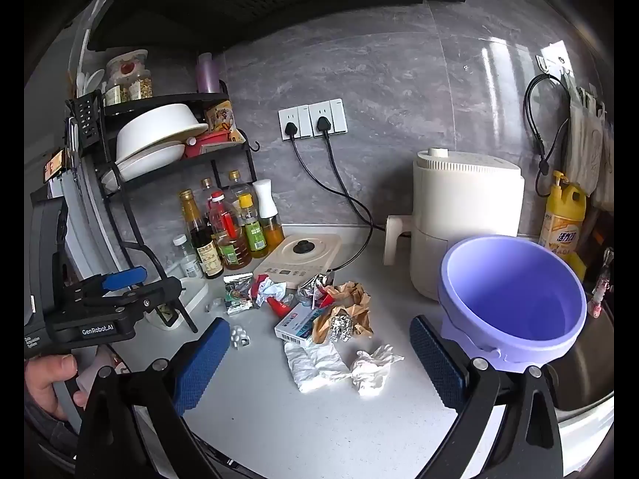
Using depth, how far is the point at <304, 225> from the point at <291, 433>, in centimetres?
About 55.0 cm
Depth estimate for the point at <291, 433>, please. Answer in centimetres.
About 22.1 cm
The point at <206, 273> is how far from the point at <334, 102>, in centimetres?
About 55.1 cm
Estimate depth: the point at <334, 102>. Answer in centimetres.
About 45.4 cm
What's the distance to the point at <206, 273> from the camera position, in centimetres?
About 56.8 cm
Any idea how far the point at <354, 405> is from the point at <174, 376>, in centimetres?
About 26.5 cm
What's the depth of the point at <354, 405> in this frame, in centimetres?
About 24.9 cm
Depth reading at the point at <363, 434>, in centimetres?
About 20.9 cm
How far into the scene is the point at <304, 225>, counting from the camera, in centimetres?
About 67.2 cm
